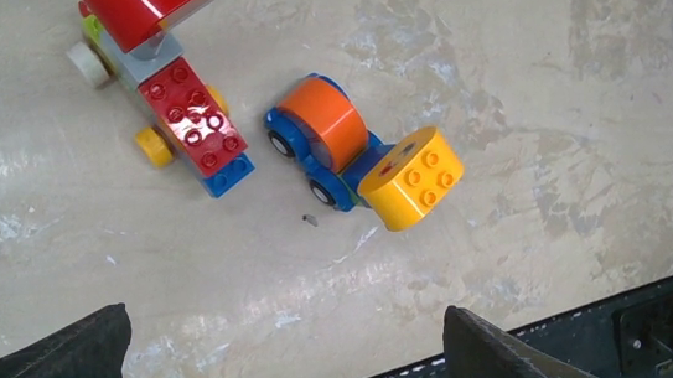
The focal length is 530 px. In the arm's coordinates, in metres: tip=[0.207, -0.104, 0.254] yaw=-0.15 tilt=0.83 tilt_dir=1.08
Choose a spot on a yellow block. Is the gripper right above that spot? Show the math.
Yellow block: pixel (403, 187)
Where the gripper would land: (181, 239)
Gap right in the picture: about 0.111 m
Gap up in the picture: about 0.037 m
Picture right, in the arm's axes = (cos(yaw), sin(yaw)) = (cos(-0.15), sin(-0.15)) = (0.989, -0.149)
Picture up, in the arm's axes = (-sin(yaw), cos(yaw)) = (0.149, 0.989)
Move = gap right * picture right + gap up * picture up = 0.111 * (0.989, -0.149) + 0.037 * (0.149, 0.989) = (0.115, 0.020) m
Goal = tip + move = (0.207, -0.104) + (0.115, 0.020) = (0.322, -0.084) m
Distance to move = sqrt(0.115^2 + 0.020^2) = 0.117 m
Lined up (within 0.02 m)? 0.117 >= 0.02, so no
